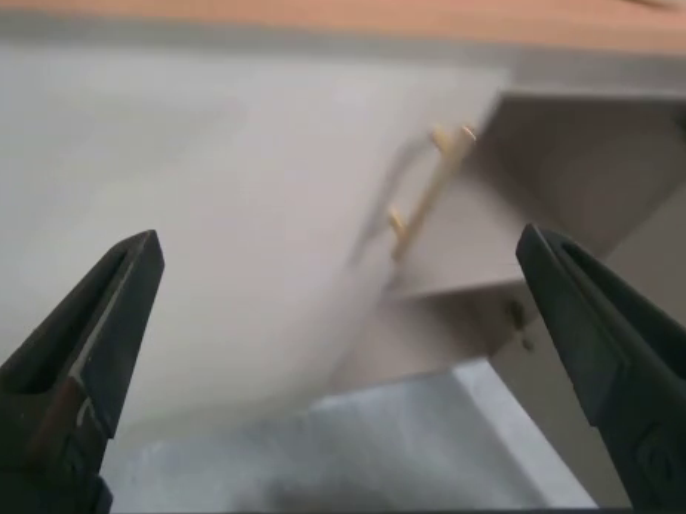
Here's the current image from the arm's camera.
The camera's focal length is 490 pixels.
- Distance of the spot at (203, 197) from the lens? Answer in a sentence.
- I'd say 13.1 inches.
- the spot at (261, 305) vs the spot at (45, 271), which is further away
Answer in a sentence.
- It would be the spot at (261, 305).
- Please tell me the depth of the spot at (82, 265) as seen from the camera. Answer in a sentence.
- I'd estimate 13.3 inches.
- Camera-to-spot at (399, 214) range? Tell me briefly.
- Somewhere near 17.3 inches.
